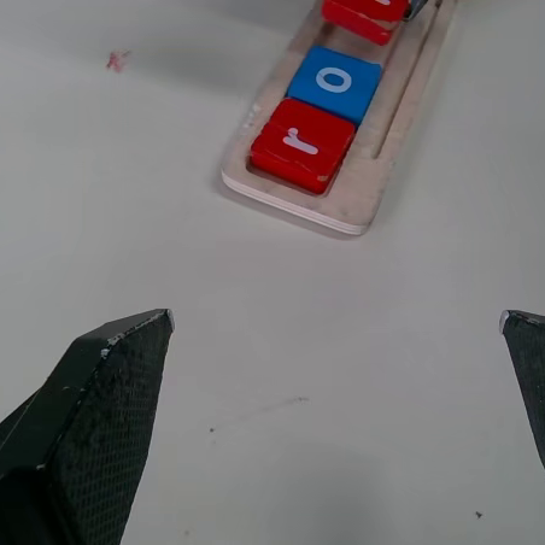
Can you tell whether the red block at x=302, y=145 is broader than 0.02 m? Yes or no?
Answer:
yes
